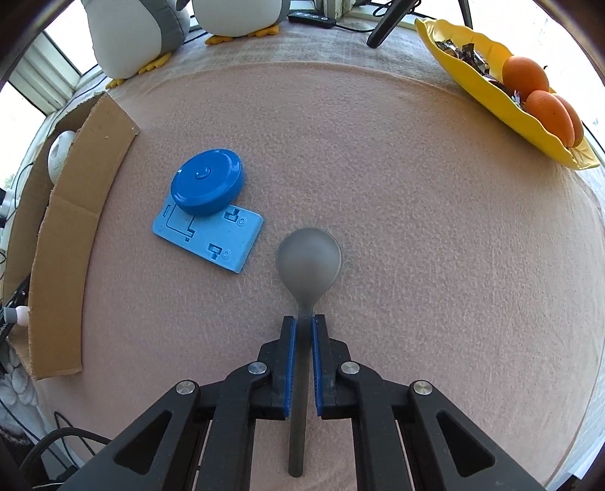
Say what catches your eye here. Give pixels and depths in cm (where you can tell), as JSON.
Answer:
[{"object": "pink cloth", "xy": [416, 227], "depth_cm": 13.2}, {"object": "grey spoon", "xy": [308, 261], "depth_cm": 12.8}, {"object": "cardboard box", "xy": [67, 234]}]

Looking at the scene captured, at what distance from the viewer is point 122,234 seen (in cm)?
14.6

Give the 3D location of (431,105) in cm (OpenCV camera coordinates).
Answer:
(11.3, -13.9, 14.9)

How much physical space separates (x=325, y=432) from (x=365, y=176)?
6.40 inches

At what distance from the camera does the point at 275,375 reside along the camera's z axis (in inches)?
3.04

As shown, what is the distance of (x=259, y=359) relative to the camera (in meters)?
0.090

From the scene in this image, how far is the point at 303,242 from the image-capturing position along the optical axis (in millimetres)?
130

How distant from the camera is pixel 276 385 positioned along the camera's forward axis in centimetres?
7.3

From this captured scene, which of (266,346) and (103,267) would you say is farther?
(103,267)

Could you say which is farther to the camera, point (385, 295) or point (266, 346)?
point (385, 295)

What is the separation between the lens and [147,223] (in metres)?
0.145

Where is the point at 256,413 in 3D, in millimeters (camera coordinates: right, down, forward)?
(-16, 51, 65)

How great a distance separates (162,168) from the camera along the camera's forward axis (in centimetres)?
15.4

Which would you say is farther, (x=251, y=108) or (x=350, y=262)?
(x=251, y=108)

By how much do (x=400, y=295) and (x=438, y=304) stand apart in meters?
0.026

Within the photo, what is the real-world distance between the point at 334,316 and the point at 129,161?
0.225 meters

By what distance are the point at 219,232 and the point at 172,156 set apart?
92 millimetres

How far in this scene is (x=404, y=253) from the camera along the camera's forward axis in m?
0.129
